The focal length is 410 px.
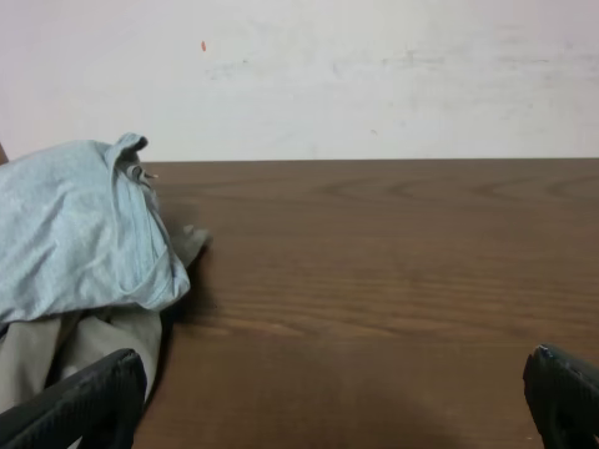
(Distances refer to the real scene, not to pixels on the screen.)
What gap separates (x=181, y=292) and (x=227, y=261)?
135 mm

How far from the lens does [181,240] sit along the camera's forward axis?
42.6cm

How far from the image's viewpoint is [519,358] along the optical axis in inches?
11.16

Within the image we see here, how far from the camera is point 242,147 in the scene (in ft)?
2.045

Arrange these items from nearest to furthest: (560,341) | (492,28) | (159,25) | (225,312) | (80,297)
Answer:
(80,297)
(560,341)
(225,312)
(492,28)
(159,25)

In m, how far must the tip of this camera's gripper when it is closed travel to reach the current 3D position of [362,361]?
0.217

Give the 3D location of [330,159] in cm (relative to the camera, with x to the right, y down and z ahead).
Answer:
(4.7, -9.9, 61.1)

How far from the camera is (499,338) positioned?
0.987ft

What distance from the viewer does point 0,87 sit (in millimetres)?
638

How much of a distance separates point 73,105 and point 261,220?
374mm

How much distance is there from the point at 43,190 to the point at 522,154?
0.572 metres

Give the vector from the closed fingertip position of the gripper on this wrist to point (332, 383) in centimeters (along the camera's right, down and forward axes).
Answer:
(1.6, 7.8, 18.8)

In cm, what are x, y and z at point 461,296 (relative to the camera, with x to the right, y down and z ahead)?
(14.2, 6.3, 34.3)

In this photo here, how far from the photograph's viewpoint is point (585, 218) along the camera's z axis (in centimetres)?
42.7

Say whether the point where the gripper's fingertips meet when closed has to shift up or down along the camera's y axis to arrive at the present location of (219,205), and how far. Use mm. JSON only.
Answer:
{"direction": "up", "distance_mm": 58}

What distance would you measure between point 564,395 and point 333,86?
0.531 meters

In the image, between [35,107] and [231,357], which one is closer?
[231,357]

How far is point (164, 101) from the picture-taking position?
0.606m

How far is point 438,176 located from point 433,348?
0.302 metres

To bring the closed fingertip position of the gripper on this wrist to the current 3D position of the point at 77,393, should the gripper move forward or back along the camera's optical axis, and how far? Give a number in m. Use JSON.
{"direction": "back", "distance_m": 0.020}

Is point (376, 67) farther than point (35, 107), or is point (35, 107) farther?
point (35, 107)

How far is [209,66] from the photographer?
570 mm

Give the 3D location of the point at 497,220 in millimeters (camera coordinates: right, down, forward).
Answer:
(224, -5, 439)

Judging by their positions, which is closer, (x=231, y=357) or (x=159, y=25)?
(x=231, y=357)

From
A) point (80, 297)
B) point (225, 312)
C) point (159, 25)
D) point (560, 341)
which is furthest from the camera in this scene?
point (159, 25)

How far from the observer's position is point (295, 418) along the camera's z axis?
0.864ft
